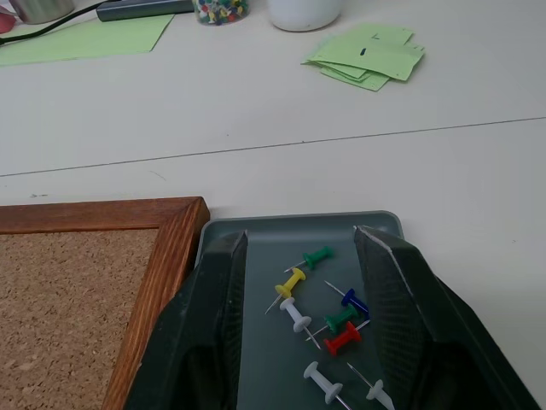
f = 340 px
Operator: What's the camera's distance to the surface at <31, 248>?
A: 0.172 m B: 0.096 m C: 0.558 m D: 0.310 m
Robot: A
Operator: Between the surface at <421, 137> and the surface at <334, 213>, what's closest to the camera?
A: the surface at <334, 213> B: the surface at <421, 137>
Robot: A
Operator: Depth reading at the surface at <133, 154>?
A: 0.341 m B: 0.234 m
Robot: B
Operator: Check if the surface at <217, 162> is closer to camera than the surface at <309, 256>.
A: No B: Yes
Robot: A
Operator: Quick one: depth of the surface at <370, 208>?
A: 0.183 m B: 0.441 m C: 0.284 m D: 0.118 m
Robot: A
